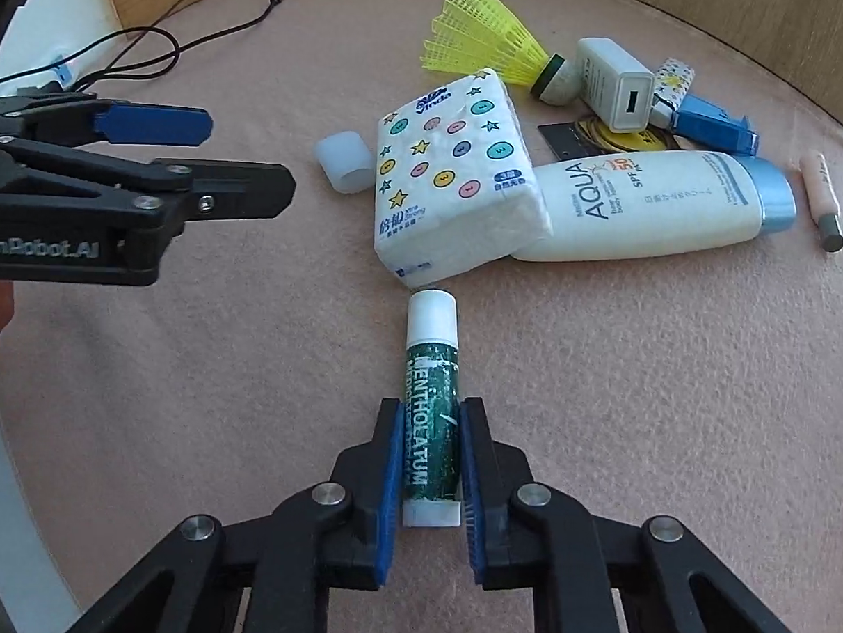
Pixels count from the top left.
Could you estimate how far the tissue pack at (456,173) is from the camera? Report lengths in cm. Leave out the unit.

12.7

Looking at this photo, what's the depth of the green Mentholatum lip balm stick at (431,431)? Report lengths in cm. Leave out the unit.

10.8

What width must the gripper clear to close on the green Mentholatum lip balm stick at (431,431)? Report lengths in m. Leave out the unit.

0.015

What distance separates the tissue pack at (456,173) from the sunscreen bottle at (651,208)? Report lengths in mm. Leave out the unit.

73

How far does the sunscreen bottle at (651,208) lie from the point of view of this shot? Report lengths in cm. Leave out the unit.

13.9

